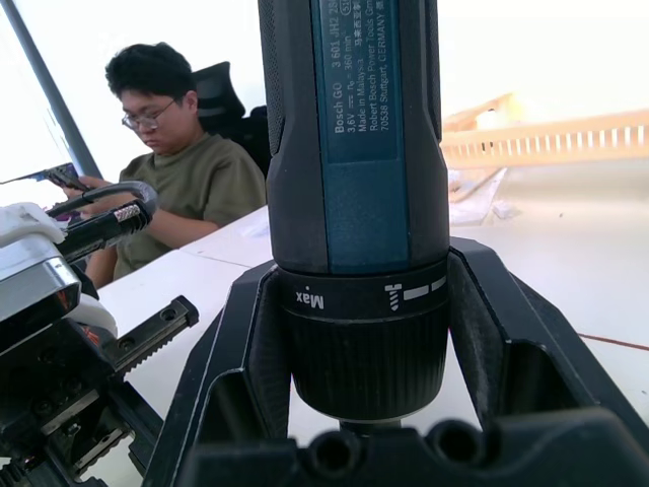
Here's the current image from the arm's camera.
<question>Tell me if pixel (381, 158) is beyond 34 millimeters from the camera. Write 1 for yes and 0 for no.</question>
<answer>1</answer>
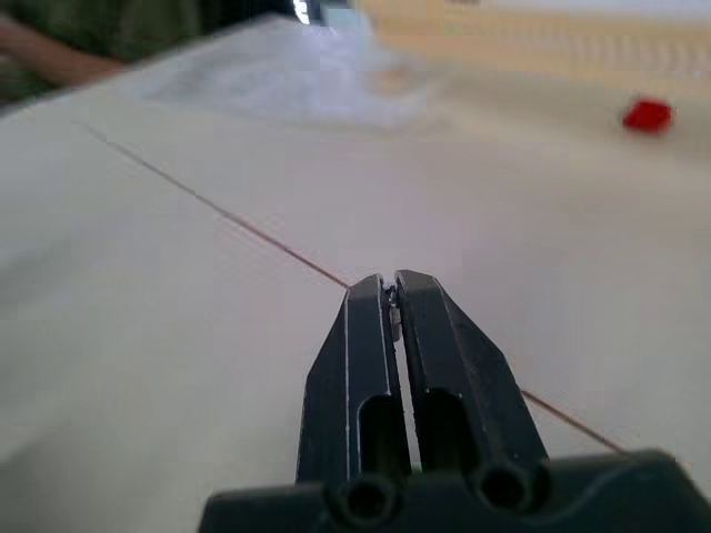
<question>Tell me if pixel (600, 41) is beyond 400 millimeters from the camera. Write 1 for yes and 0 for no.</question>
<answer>0</answer>
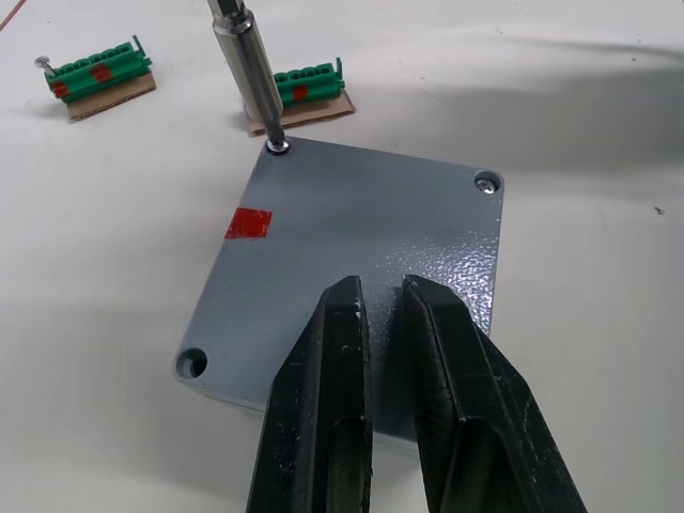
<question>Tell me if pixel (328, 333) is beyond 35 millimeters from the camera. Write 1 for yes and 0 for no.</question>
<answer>1</answer>
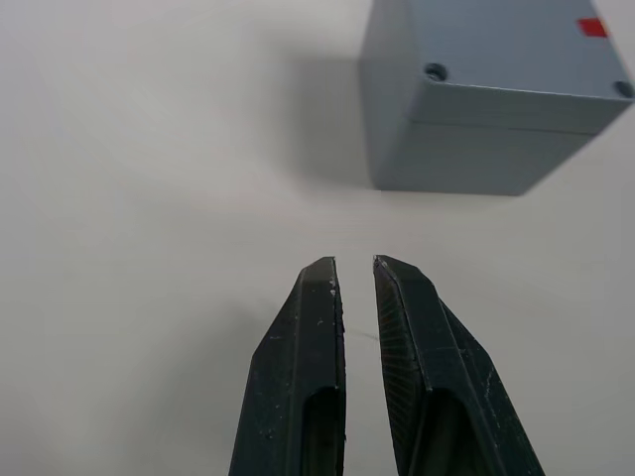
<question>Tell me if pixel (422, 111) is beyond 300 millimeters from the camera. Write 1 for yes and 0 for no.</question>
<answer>0</answer>
